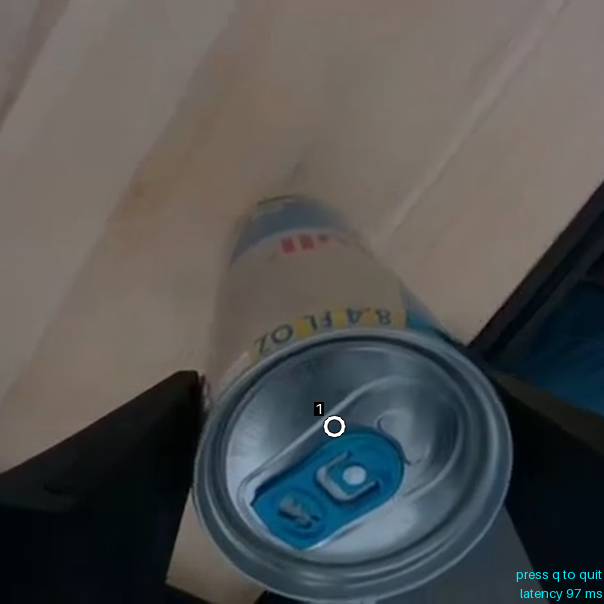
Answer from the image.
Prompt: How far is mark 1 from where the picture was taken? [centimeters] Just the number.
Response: 8.7

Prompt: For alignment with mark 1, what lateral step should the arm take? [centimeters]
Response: left: 0.4

